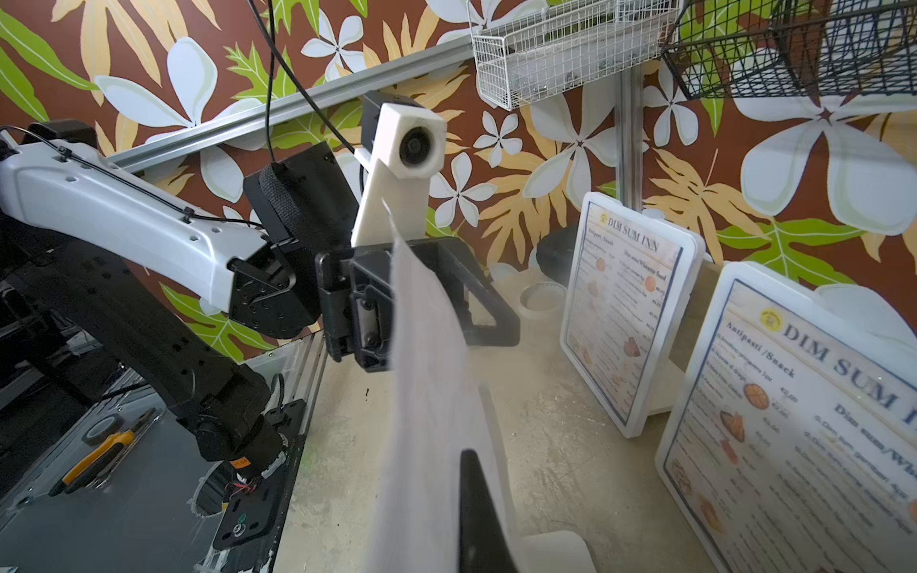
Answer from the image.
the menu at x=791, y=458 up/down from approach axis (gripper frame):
down 3.3in
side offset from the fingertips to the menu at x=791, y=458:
right 7.8in
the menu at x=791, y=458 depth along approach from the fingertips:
2.7in
